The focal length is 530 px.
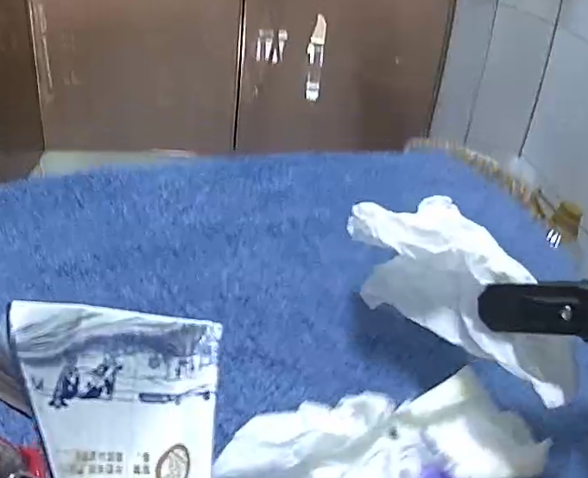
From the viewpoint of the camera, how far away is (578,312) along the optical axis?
0.176 meters

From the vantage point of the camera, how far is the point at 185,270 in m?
0.274

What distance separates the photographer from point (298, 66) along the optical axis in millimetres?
1142

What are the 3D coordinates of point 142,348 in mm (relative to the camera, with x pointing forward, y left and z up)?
(101, 30, -22)

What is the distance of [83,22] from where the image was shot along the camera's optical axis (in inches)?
39.89

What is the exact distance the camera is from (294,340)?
0.247m

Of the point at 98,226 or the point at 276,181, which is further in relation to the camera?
the point at 276,181

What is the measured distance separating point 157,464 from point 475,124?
1094mm

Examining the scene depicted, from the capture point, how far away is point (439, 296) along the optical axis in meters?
0.229

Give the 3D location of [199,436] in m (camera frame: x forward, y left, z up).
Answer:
(0.096, 0.017, -0.038)

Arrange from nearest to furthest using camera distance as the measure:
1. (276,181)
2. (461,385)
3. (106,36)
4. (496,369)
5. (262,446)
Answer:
(262,446)
(461,385)
(496,369)
(276,181)
(106,36)

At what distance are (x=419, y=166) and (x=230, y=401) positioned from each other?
289mm

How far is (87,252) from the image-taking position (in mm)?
272

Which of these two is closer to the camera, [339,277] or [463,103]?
[339,277]

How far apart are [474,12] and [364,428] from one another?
42.47 inches

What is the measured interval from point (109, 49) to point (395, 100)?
0.644 metres

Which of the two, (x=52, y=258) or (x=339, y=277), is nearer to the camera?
(x=52, y=258)

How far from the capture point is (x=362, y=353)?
25.0cm

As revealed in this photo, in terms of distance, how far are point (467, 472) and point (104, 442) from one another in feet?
0.519

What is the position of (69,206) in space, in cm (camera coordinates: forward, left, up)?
(30.2, 13.4, 2.3)

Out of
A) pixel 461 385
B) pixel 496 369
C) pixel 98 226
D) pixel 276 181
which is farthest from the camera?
pixel 276 181

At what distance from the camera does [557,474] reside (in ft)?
0.698

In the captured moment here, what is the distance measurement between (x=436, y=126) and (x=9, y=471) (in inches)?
47.85
